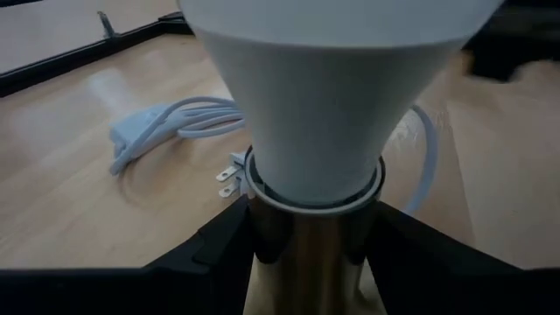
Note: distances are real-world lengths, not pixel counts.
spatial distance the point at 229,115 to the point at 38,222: 13.9cm.
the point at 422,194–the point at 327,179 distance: 11.4cm.
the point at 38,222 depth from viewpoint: 16.1cm.
